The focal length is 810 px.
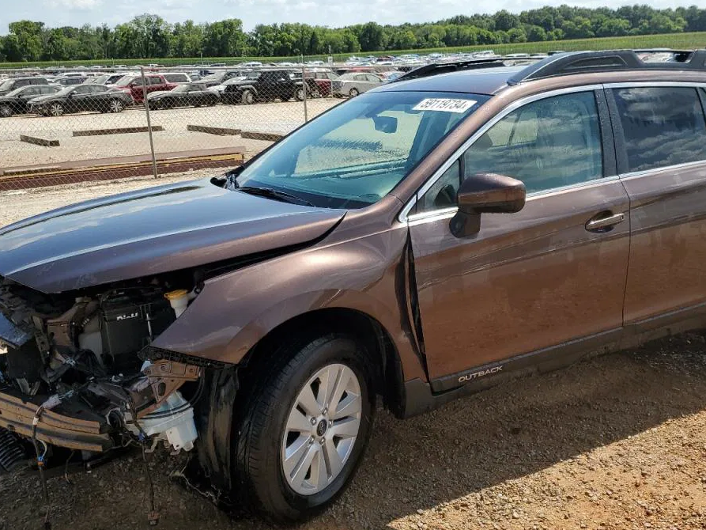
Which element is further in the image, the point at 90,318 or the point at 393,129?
the point at 393,129

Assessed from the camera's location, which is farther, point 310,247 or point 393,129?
point 393,129

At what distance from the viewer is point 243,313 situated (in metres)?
3.13

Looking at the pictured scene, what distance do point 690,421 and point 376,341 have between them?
6.67 ft

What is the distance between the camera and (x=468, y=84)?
4.28 meters

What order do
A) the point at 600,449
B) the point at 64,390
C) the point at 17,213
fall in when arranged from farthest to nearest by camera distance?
the point at 17,213, the point at 600,449, the point at 64,390

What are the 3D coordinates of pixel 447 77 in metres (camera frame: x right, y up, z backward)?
(0.53, 1.04, -4.56)

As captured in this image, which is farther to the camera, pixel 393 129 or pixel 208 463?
pixel 393 129

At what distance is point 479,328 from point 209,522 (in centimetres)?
150

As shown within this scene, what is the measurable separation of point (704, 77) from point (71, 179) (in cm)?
1187

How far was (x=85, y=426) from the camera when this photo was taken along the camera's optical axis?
2992 millimetres

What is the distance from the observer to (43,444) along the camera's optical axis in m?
3.25

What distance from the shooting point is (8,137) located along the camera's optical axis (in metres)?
25.1

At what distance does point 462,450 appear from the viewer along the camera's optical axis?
4219 millimetres

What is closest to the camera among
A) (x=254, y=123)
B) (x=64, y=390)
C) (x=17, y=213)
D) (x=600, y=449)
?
(x=64, y=390)

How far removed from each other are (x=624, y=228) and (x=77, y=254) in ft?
8.76

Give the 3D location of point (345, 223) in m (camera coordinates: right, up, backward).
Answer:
(-0.03, 0.18, -3.52)

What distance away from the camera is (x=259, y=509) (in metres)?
3.35

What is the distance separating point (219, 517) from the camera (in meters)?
3.62

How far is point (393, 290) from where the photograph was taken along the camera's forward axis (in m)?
3.55

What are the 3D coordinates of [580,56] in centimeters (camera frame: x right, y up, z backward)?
(123, 112, -437)

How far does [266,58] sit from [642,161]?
73.1 metres

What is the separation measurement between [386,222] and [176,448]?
4.19 ft
